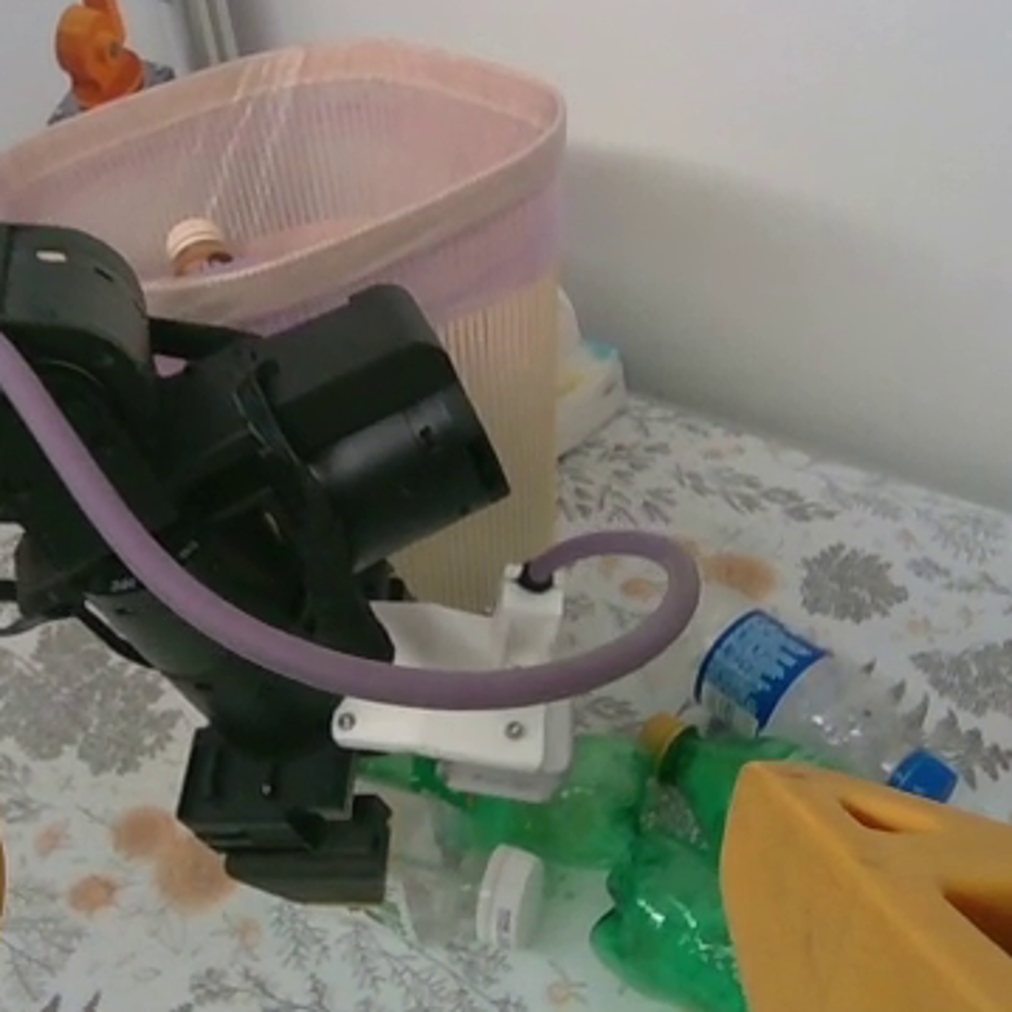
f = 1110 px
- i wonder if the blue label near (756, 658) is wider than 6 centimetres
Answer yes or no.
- No.
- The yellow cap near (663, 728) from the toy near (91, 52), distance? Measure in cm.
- ~66.1 centimetres.
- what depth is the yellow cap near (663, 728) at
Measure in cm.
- ~51.7 centimetres.
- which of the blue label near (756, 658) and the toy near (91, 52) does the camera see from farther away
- The toy.
